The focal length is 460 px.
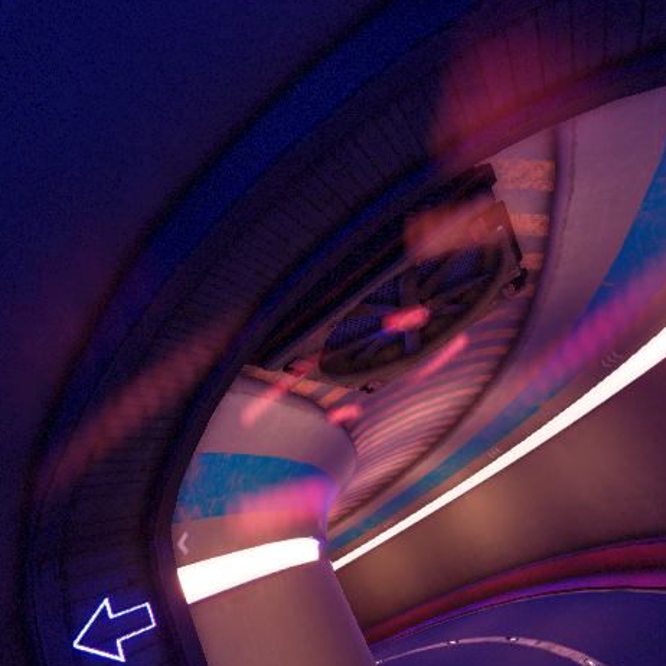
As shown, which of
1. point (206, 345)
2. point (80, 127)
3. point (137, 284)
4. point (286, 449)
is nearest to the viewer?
point (80, 127)

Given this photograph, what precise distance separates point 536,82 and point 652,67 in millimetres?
1431

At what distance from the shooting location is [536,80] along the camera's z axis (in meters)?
6.47

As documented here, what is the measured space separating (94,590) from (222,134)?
7.32 meters

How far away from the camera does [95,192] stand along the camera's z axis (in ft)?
20.0

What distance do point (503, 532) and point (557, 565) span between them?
4992mm

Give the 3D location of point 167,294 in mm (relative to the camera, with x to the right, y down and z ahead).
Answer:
(-2261, -488, 6734)

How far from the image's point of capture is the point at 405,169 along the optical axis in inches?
294

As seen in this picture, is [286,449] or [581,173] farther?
[286,449]

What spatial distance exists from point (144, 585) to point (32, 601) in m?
2.02

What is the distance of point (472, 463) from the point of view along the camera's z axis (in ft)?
106

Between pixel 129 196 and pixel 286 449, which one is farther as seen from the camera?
pixel 286 449

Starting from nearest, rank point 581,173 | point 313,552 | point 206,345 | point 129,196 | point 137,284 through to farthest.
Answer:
point 129,196
point 137,284
point 206,345
point 581,173
point 313,552

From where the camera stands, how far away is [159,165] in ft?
20.6

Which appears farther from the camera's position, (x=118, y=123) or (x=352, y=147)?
(x=352, y=147)

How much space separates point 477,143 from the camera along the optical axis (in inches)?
278

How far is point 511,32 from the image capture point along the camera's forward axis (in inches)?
226

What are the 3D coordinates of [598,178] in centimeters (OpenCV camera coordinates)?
(529, -302, 901)

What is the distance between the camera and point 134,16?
497 cm

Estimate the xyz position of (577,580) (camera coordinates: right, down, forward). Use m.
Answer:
(14.56, 14.73, 25.03)

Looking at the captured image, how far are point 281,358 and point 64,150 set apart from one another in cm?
494

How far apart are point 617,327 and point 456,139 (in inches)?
480

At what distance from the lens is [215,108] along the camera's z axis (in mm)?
6048
